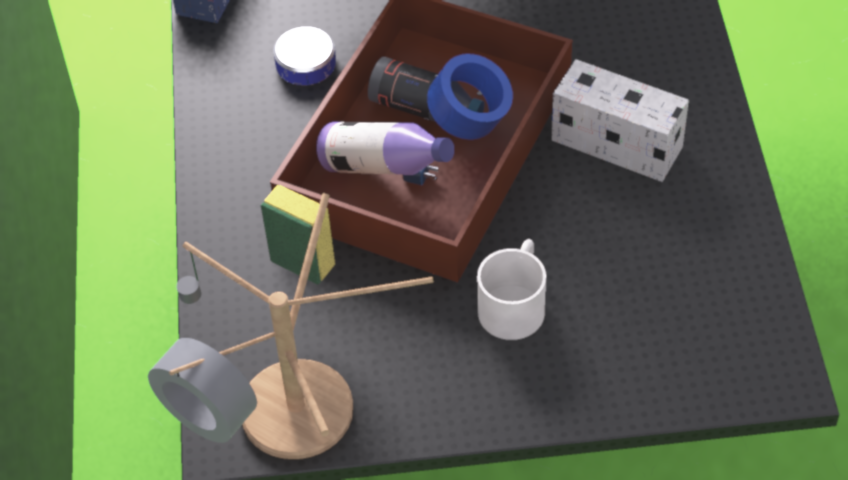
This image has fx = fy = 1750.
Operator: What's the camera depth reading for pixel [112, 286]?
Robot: 3.01 m
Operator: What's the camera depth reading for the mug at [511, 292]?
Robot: 2.19 m
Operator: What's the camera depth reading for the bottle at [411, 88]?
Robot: 2.33 m
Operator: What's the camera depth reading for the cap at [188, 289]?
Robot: 1.99 m
